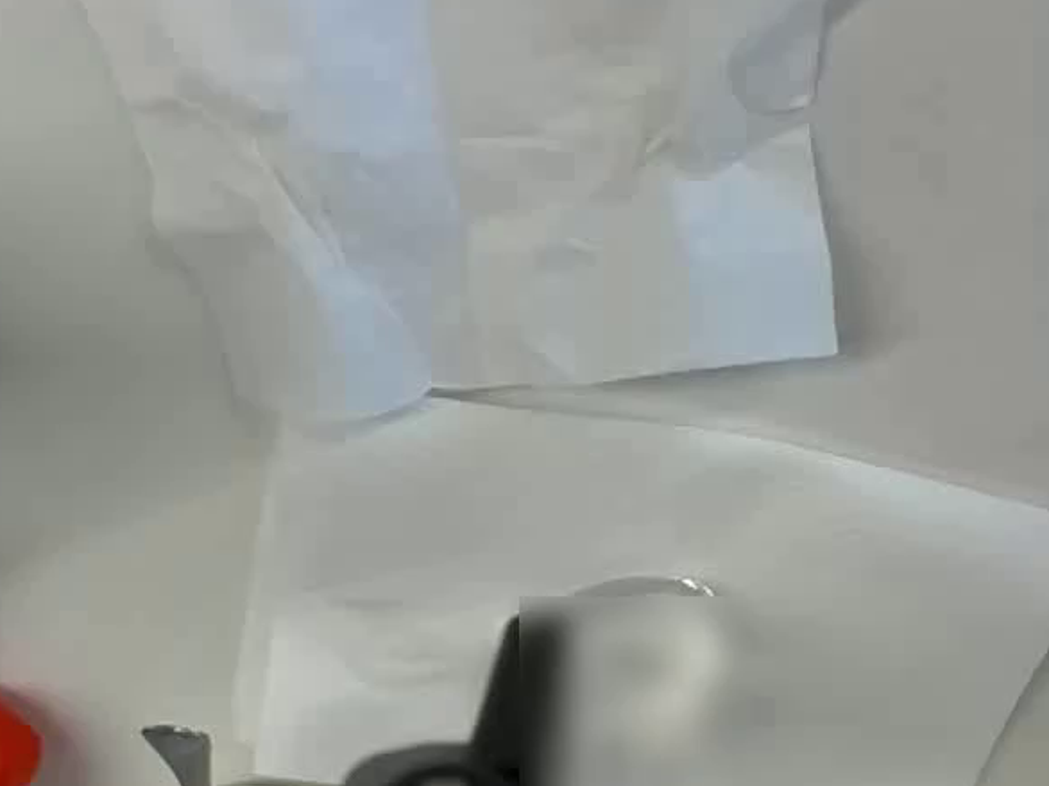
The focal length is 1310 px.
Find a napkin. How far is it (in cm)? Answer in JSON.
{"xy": [466, 68], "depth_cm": 38.2}
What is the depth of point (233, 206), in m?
0.40
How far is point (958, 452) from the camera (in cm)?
45.9
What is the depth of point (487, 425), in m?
0.44
